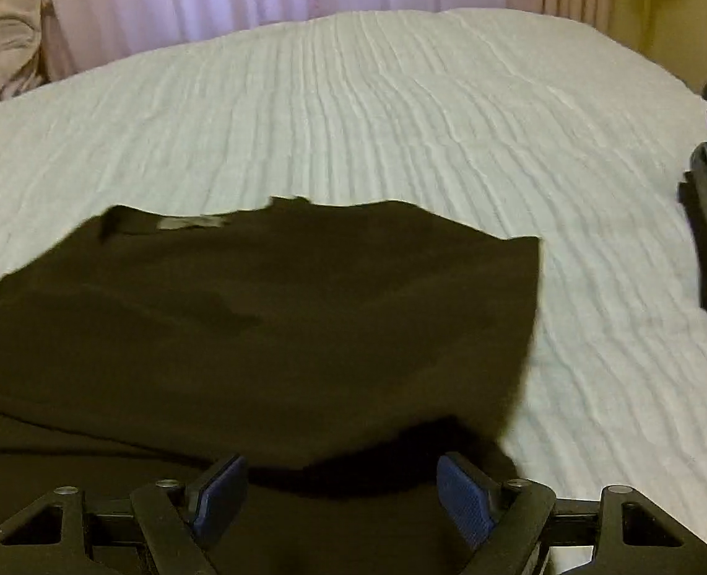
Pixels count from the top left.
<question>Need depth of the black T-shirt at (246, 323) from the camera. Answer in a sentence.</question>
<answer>The distance from the camera to the black T-shirt at (246, 323) comes out to 29.3cm.</answer>
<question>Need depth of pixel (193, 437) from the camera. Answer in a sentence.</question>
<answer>The distance from the camera to pixel (193, 437) comes out to 23.0cm.</answer>
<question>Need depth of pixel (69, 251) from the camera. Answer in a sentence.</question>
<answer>The distance from the camera to pixel (69, 251) comes out to 35.7cm.</answer>
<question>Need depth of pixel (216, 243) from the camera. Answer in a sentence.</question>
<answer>The distance from the camera to pixel (216, 243) comes out to 35.2cm.</answer>
